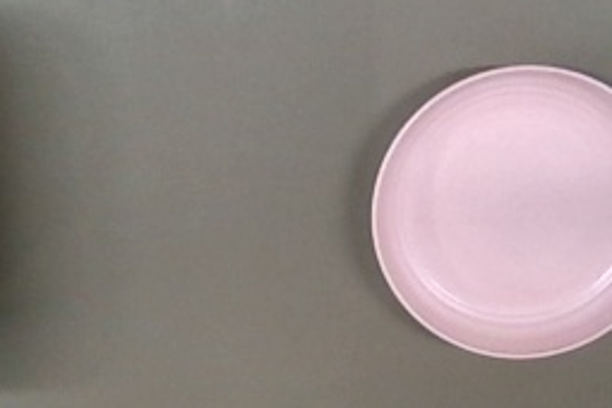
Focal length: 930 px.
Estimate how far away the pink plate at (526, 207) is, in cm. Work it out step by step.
Actual size ≈ 19.8 cm
Edge pixels: (524, 66), (524, 358)
Size in the image = 358 − 66 = 292 px
Depth = focal length × actual size ÷ size in the image = 930 × 19.8 ÷ 292 = 63.1 cm
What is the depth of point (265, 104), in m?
0.62
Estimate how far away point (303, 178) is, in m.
0.63
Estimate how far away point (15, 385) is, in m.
0.66
